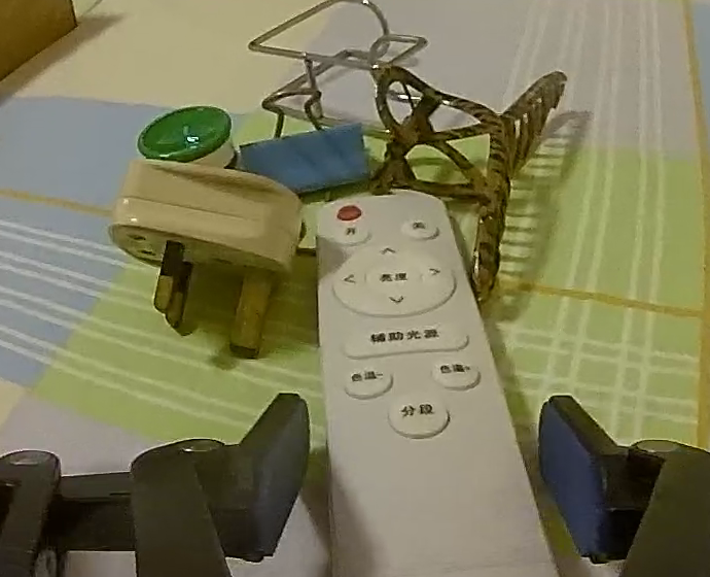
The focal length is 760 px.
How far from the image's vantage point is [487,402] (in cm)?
14.3

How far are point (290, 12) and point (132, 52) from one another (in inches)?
3.30

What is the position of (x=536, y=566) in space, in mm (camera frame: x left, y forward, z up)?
(-28, 114, -44)

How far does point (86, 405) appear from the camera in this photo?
197 millimetres

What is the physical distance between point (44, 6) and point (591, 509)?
40.1cm

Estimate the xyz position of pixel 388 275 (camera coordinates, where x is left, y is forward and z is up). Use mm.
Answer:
(-9, 199, 3)

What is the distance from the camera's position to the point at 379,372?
152 millimetres

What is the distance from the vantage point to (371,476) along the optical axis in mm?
132

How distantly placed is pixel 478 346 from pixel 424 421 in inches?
0.93

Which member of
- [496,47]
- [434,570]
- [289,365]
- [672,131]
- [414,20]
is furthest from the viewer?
[414,20]

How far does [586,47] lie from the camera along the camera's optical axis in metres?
0.309

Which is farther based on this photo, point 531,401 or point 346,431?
point 531,401

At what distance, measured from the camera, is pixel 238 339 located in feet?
0.660

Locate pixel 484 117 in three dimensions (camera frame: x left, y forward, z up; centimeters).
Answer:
(-4.0, 23.3, 5.3)

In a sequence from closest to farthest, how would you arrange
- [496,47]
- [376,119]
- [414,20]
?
[376,119]
[496,47]
[414,20]

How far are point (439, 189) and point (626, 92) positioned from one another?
0.099 metres

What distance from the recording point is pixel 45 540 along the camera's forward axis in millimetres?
77

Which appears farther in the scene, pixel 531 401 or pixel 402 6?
pixel 402 6

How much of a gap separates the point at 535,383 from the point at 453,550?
0.242 feet

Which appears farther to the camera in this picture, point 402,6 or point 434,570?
point 402,6

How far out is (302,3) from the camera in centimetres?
38.3

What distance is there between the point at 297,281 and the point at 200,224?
4.2 cm

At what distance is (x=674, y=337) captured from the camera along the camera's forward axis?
7.33 inches
